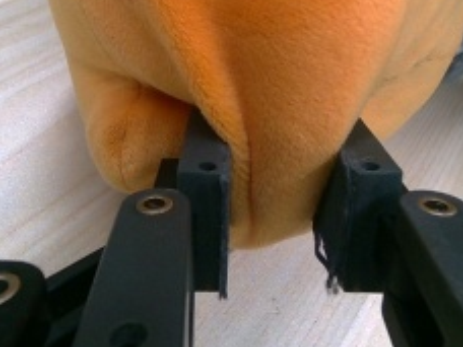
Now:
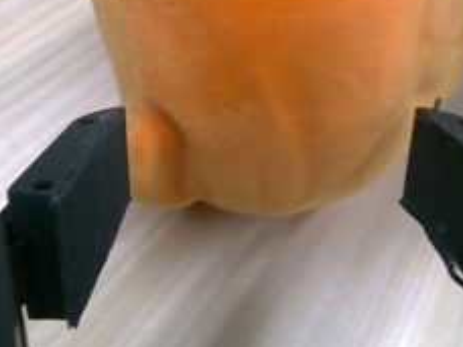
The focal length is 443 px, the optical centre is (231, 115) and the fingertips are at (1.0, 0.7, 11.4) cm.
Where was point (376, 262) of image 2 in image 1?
[316, 280]
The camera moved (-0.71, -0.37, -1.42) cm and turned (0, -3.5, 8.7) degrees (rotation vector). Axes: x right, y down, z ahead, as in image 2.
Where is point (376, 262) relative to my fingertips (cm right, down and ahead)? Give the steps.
Match in image 1: (316, 280)
Lens distortion: small
Corrected for the turn = (316, 280) rotated by (0, 3.5, -8.7) degrees = (369, 265)
Disparity in x = 369 - 376 = -7 px, too small to triangulate
Estimated depth ~ 15.7 cm
Right of the camera = (x - centre x) * depth / focal length = (376 - 231) * 15.7 / 443 = 5.1 cm
Down from the camera = (y - centre y) * depth / focal length = (262 - 115) * 15.7 / 443 = 5.2 cm
From the fingertips = (right, down, depth) - fingertips = (5.1, 5.2, 15.7) - (1.0, 0.7, 11.4) = (4.1, 4.5, 4.3) cm
Is that point where the fingertips would close? no
